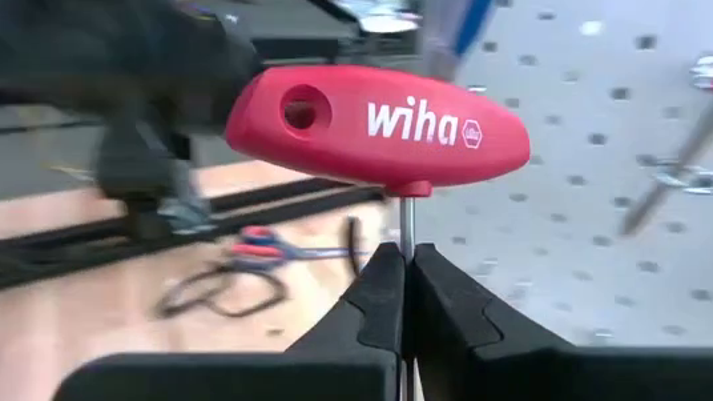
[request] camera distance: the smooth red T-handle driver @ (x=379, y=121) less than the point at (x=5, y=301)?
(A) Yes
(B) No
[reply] A
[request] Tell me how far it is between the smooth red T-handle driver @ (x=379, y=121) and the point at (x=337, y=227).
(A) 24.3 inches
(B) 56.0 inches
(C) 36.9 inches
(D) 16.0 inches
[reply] A
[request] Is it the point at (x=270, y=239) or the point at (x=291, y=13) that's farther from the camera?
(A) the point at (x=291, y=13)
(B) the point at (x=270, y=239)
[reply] A
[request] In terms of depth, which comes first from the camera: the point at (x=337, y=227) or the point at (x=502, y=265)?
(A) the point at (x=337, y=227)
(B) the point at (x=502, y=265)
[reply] B
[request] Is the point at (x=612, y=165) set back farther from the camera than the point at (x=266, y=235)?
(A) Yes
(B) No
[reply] B
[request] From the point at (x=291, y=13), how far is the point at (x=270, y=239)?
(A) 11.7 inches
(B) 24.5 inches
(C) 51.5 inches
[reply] B
